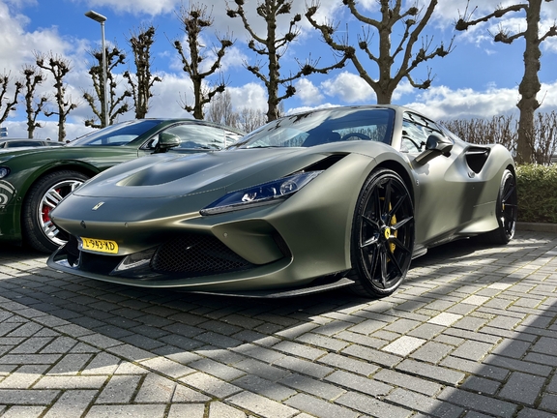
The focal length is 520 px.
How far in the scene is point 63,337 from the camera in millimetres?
2607

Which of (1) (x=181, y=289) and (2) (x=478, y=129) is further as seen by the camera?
(2) (x=478, y=129)

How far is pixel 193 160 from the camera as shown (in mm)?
3476

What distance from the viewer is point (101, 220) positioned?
2.88 meters

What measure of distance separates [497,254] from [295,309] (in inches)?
109

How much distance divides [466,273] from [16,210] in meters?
3.94

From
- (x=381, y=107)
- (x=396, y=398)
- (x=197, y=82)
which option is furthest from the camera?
(x=197, y=82)

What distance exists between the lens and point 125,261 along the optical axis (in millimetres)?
2834

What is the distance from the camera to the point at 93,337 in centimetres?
261

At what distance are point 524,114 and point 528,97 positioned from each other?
397mm

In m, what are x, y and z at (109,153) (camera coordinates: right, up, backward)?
(-1.75, 0.58, -5.33)

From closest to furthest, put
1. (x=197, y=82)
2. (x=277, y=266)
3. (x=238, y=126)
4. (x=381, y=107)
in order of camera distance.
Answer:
(x=277, y=266), (x=381, y=107), (x=197, y=82), (x=238, y=126)

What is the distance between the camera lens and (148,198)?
9.49 feet

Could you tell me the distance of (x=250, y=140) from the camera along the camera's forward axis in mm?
4189

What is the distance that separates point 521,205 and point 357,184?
204 inches

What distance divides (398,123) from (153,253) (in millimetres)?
2090

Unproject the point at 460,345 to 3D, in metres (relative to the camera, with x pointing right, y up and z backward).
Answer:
(0.87, -0.65, -2.46)

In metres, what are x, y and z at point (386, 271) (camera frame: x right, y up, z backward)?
(0.69, -0.40, -3.31)

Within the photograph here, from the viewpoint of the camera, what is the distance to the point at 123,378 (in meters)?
2.10

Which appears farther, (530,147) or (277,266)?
(530,147)

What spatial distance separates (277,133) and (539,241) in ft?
12.0

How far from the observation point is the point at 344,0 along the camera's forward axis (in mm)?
14459

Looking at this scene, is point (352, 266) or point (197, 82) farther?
point (197, 82)
